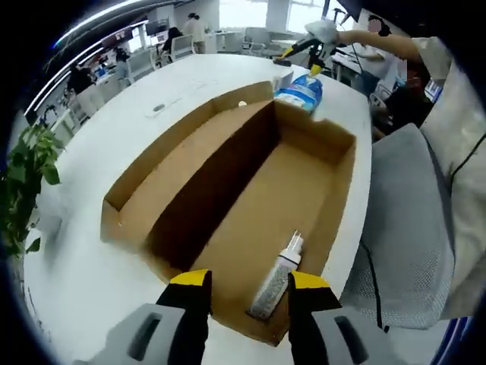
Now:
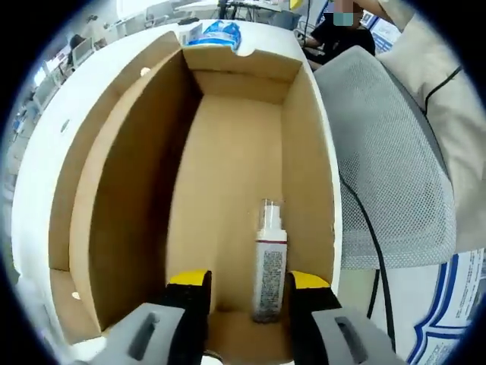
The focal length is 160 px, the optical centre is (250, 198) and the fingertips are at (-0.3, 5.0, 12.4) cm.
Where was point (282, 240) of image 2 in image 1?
[295, 261]
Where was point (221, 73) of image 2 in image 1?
[297, 129]
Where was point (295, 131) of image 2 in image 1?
[336, 189]
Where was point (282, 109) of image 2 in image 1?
[334, 170]
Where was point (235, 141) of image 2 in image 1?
[291, 184]
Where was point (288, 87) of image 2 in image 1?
[342, 155]
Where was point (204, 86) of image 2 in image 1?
[283, 132]
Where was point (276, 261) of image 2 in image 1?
[285, 273]
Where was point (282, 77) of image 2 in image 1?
[340, 146]
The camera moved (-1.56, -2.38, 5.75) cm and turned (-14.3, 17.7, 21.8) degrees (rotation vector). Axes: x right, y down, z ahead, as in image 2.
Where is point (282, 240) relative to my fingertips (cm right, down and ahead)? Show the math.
Match in image 1: (295, 261)
Lens distortion: small
Without the rotation = (295, 261) rotated by (14.3, -17.7, -21.8) degrees = (255, 207)
Disparity in y = 207 − 240 = -33 px
Pixels from centre = 207 − 198 = 9 px
Depth = (focal length × move down − pixels from centre × move ahead) ÷ disparity = (160 × (-2.38) − 9 × 5.75) ÷ (-33) = (-380.8 − 51.75) ÷ (-33) = -432.55 ÷ (-33) = 13.1 cm
Right of the camera ≈ 2.7 cm
Down from the camera ≈ 3.6 cm
Offset = (right, down, depth) − fingertips = (2.7, 3.6, 13.1) − (-0.3, 5.0, 12.4) = (3.0, -1.4, 0.7) cm
Between the fingers? maybe
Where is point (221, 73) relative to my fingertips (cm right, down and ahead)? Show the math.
Match in image 1: (297, 129)
Lens distortion: too large to triangulate
Depth by eye ≈ 16.2 cm
Right of the camera ≈ -3.8 cm
Down from the camera ≈ -16.5 cm
Offset = (right, down, depth) − fingertips = (-3.8, -16.5, 16.2) − (-0.3, 5.0, 12.4) = (-3.5, -21.5, 3.8) cm
Between the fingers? no
